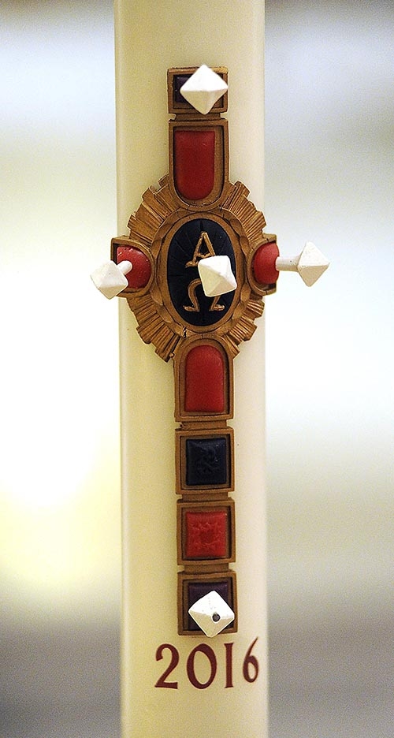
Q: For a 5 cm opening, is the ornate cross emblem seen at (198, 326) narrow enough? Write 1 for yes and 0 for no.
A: 0
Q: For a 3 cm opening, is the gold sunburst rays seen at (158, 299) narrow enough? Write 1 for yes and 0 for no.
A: 0
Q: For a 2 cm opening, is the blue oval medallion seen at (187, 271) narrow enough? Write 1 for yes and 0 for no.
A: 0
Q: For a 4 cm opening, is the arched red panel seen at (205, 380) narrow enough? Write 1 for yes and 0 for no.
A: 1
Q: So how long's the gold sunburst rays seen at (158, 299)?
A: 99 mm
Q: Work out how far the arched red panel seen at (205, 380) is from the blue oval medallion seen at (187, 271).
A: 59 mm
